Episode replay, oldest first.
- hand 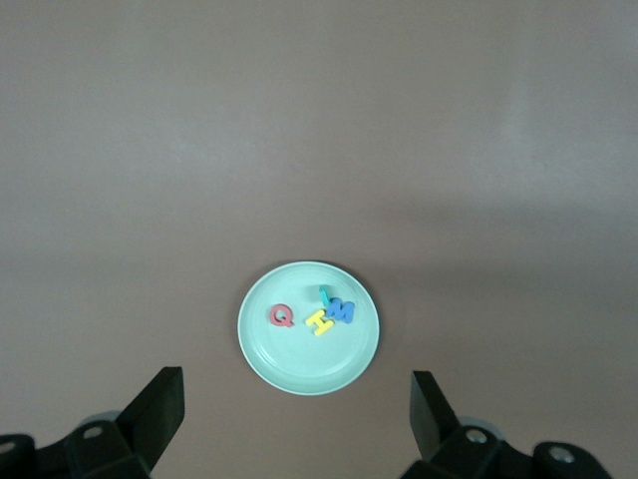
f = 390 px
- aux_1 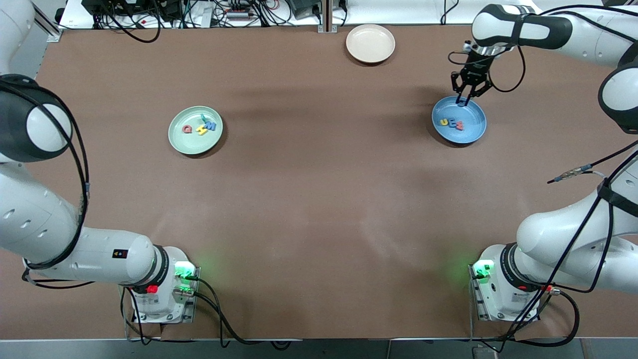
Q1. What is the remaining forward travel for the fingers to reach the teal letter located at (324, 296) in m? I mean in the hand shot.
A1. 0.361m forward.

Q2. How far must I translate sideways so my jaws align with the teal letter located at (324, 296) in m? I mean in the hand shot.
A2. Estimate: 0.013m to the right.

